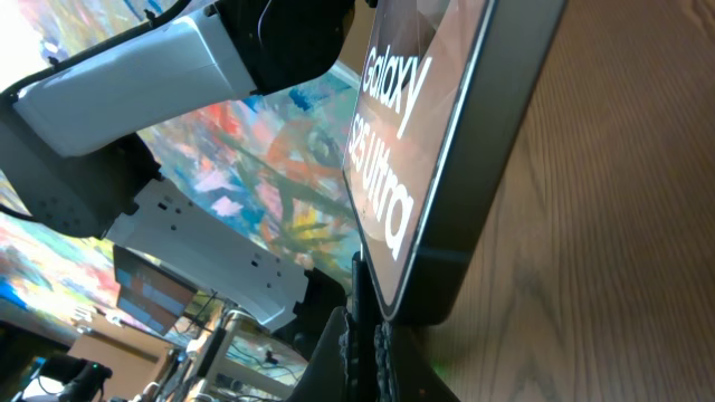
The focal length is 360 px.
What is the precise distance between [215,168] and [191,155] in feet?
0.276

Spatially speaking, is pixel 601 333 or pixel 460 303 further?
pixel 460 303

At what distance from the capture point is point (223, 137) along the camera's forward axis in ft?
3.593

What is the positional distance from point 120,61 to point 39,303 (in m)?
4.622

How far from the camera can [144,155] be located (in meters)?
0.336

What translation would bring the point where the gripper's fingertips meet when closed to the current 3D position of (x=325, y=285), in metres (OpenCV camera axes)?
(-0.033, 0.066, 0.331)

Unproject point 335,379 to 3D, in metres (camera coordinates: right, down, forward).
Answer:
(-0.003, 0.032, 0.064)

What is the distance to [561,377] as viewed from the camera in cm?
28.3

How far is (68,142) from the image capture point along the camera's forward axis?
0.266 m

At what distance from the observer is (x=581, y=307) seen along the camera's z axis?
0.300m

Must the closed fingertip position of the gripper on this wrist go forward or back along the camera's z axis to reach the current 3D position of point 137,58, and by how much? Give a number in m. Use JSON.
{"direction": "forward", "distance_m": 0.124}

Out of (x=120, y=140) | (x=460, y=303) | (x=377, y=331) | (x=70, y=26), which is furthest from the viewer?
(x=70, y=26)

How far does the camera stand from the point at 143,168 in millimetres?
335

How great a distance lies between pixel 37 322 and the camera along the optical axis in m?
4.199

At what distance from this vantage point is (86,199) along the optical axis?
11.38 inches

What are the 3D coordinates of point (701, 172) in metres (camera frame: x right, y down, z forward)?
(0.266, -0.020, 0.276)

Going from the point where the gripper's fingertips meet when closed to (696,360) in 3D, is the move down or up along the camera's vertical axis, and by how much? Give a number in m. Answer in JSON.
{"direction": "down", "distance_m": 0.064}

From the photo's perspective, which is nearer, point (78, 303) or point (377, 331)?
point (377, 331)

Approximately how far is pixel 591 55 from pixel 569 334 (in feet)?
1.196

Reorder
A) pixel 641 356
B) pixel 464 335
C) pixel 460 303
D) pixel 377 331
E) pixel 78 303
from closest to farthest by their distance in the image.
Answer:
pixel 377 331 < pixel 641 356 < pixel 464 335 < pixel 460 303 < pixel 78 303

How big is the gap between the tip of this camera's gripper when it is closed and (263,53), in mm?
167

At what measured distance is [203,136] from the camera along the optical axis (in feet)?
3.655

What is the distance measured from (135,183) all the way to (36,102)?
10.1 cm

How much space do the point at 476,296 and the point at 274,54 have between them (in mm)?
339

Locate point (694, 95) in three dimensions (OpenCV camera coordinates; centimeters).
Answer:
(29.6, -9.0, 31.3)

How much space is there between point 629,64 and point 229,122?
926mm

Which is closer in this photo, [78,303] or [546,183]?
[546,183]
